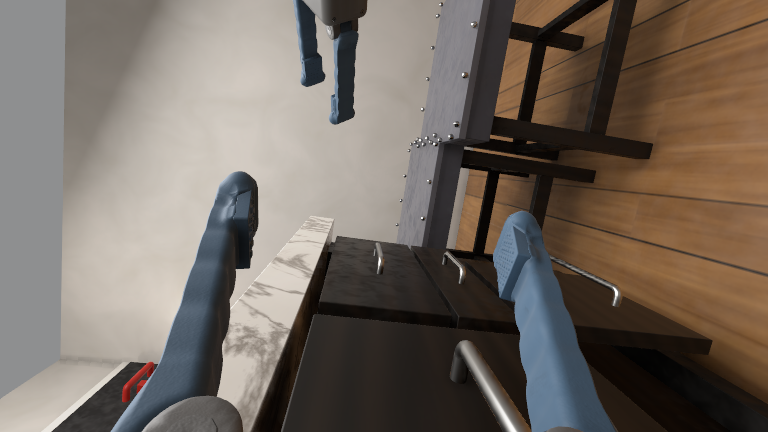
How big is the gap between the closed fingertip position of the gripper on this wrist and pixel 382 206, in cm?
223.8

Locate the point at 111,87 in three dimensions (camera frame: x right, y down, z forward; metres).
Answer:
(-1.744, -0.822, 2.152)

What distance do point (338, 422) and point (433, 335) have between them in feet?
0.59

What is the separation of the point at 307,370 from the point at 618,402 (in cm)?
29.3

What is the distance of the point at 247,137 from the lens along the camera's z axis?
2.27 meters

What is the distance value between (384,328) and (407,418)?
141 mm

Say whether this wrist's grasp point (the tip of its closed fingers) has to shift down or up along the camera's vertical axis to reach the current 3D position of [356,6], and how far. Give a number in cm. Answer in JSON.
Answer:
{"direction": "up", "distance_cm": 19.3}

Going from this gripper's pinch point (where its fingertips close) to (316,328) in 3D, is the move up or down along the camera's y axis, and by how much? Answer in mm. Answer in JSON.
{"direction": "down", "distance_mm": 123}

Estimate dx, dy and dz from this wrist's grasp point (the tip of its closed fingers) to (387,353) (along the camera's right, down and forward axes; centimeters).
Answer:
(0.4, 13.9, 16.5)

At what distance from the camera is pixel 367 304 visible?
50.1 cm

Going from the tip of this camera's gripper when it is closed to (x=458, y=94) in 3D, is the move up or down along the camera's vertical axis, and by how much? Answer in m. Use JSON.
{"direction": "up", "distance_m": 0.332}

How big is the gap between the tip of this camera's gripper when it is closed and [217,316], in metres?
0.10

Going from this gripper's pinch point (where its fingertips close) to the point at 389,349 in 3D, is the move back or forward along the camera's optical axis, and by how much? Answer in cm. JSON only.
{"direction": "forward", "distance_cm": 17.3}

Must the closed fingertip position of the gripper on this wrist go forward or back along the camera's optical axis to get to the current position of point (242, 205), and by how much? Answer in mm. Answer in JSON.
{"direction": "back", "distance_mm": 37}

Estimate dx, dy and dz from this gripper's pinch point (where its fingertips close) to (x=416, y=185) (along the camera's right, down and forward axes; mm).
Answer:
(130, -123, 1163)

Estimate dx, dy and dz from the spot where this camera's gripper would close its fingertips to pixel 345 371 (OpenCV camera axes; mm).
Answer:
(-34, 138, 125)

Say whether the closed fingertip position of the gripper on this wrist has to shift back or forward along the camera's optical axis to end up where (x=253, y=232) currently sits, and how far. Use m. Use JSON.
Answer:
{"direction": "back", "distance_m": 0.023}

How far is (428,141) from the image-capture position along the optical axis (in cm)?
122.4

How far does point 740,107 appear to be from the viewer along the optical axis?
2.420ft

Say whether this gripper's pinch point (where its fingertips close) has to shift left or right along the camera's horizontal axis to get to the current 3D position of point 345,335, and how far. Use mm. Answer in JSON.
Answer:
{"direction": "left", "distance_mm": 41}
